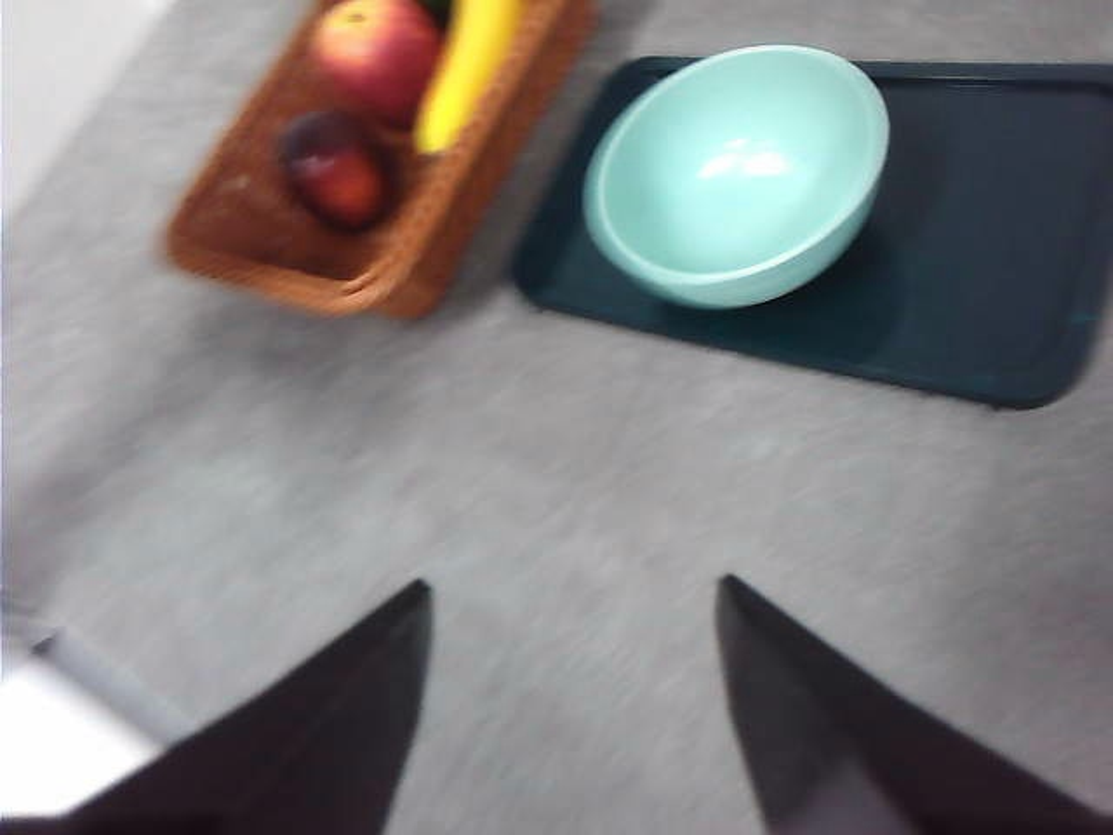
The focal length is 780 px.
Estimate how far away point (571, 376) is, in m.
0.382
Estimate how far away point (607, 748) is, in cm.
30.1
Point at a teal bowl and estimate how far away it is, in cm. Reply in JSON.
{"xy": [733, 181], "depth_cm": 37.7}
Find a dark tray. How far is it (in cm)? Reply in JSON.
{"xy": [967, 291], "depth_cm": 31.9}
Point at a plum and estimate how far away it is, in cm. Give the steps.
Pixel: (338, 173)
Edges: (298, 199), (371, 142)
Size in the image = sqrt((371 - 298)**2 + (199 - 142)**2) = 93 px
Physical size ~ 5.2 cm
Depth = focal length * physical size / size in the image = 780 * 5.2 / 93 = 43.6 cm
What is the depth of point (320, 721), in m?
0.082
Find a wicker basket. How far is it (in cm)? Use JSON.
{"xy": [237, 230], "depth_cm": 48.4}
